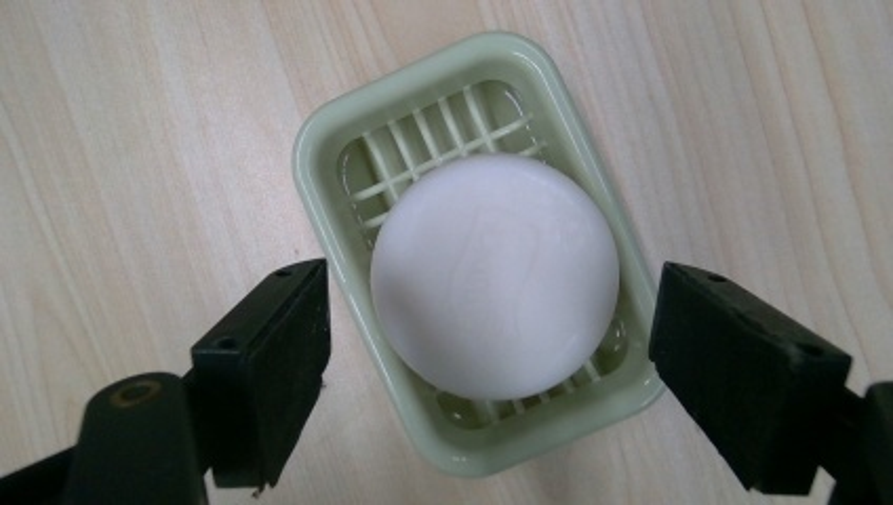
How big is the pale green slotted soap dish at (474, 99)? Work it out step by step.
Physical size: about 12.1 cm
Edge pixels: (398, 70), (569, 441)
Size in pixels = sqrt((569 - 398)^2 + (441 - 70)^2) = 409 px
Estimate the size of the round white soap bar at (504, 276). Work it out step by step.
Physical size: about 6.3 cm
Edge pixels: (371, 276), (618, 276)
Size in pixels = 618 - 371 = 247 px
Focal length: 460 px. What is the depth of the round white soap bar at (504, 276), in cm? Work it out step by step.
Depth = focal length * physical size / size in pixels = 460 * 6.3 / 247 = 11.7 cm
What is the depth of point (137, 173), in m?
0.172
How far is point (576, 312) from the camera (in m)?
0.114
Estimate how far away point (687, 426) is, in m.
0.167
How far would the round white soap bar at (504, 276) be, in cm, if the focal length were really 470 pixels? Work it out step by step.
Depth = focal length * physical size / size in pixels = 470 * 6.3 / 247 = 12.0 cm
